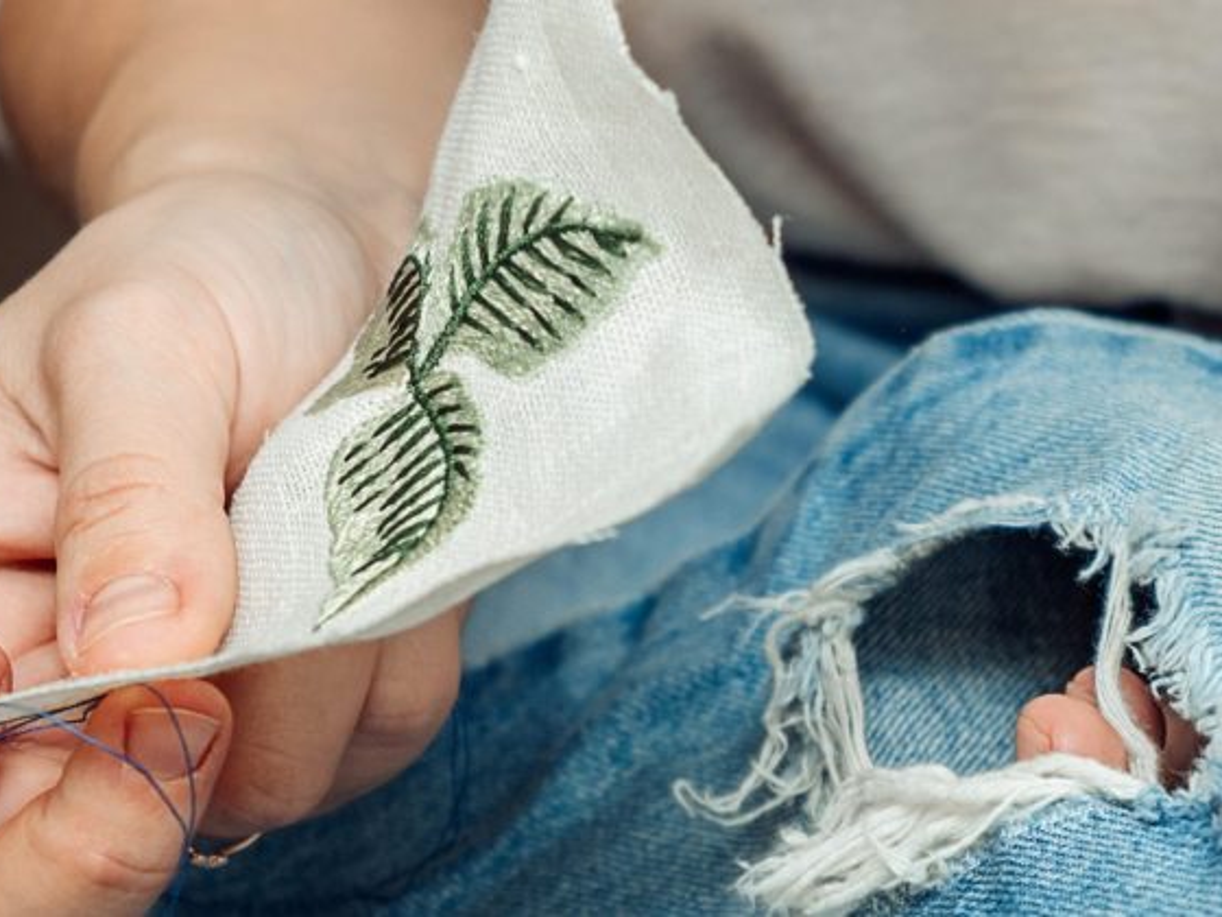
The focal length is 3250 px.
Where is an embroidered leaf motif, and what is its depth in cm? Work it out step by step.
Position in the image: (472, 313)
Endpoints: (315, 621), (568, 197)
Apparent size = √((568 - 315)² + (621 - 197)²) = 494 px
Real size ≈ 7.0 cm
Distance from the camera = focal length × real size / apparent size = 3250 × 7.0 / 494 = 46.1 cm
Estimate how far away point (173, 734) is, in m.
0.44
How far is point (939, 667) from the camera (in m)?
0.49
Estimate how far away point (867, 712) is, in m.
0.49
